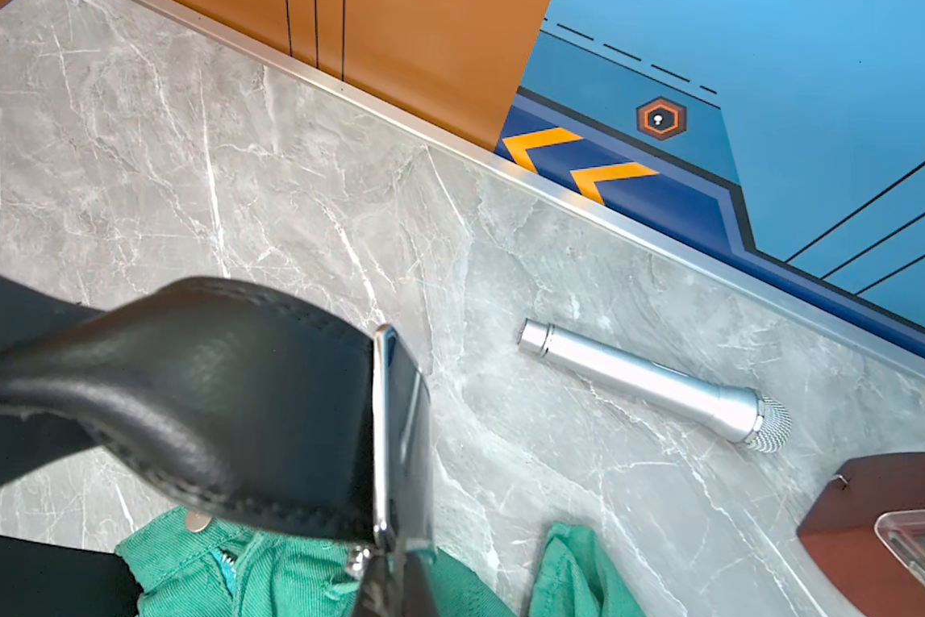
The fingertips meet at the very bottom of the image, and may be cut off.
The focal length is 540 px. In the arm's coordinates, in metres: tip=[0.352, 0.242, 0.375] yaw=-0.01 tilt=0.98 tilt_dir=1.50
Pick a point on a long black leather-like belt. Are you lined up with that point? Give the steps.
Long black leather-like belt: pixel (224, 388)
Spot straight below the gripper: (354, 597)
Error right in the picture ≈ -0.030 m
Error up in the picture ≈ 0.025 m
Picture right, in the arm's axes = (cos(yaw), sin(yaw)) = (cos(-0.01), sin(-0.01)) = (1.000, -0.010)
Picture up, in the arm's axes = (-sin(yaw), cos(yaw)) = (0.010, 1.000)
Move = error right × picture right + error up × picture up = -0.030 × (1.000, -0.010) + 0.025 × (0.010, 1.000) = (-0.030, 0.025) m
New position = tip + move = (0.352, 0.242) + (-0.030, 0.025) = (0.322, 0.267) m
Distance to move = √((-0.030)² + 0.025²) = 0.039 m
Lined up (within 0.02 m)? 0.039 ≥ 0.02, so no
